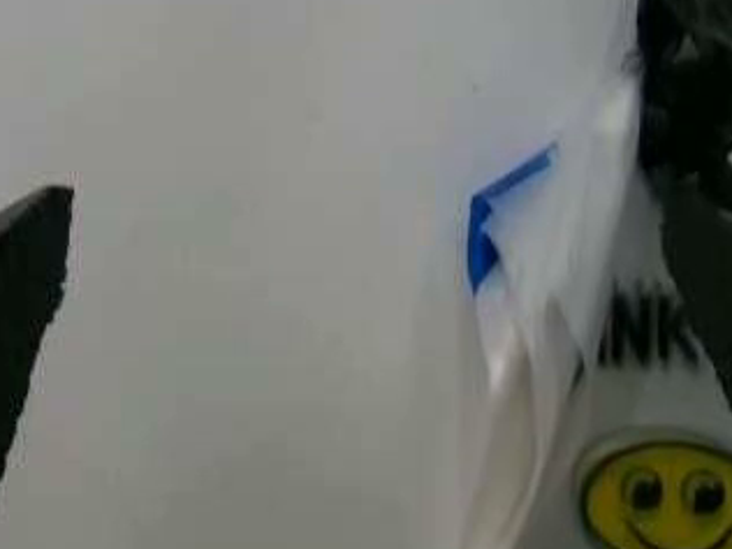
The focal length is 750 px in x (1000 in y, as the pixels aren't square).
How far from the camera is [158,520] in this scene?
46.1 cm

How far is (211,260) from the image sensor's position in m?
0.45

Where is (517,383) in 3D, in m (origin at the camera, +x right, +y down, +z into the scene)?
(0.078, 0.042, 0.406)

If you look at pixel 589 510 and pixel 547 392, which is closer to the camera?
pixel 547 392

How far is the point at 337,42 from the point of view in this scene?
1.478 ft

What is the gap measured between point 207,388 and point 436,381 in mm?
143

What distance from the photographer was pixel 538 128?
475 millimetres

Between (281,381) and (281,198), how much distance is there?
8.5 centimetres

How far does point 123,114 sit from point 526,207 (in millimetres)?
236

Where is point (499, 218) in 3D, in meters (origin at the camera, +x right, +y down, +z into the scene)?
(0.073, -0.024, 0.427)

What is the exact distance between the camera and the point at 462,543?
46.1cm

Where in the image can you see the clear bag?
[510,260]

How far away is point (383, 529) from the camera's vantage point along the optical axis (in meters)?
0.48

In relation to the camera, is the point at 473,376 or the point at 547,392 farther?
the point at 473,376

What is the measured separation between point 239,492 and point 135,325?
10.1cm

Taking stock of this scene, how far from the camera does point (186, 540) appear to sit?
466 mm

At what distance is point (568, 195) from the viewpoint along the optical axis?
0.42 meters
